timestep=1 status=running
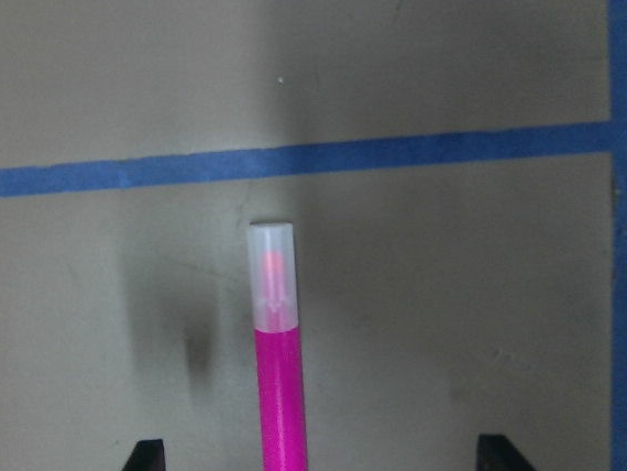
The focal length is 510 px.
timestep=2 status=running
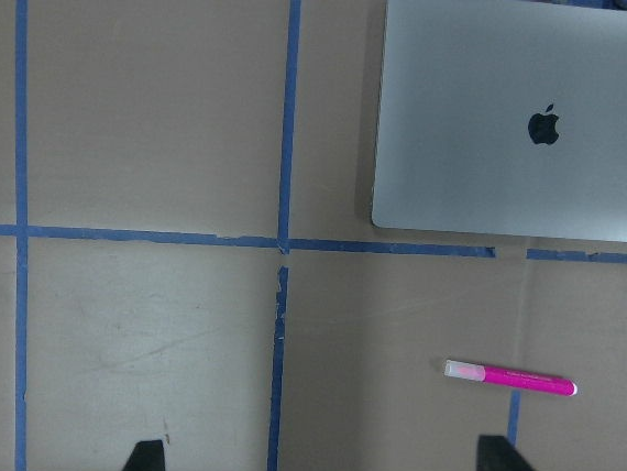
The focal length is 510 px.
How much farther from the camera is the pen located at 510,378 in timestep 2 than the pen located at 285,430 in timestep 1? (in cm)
32.1 cm
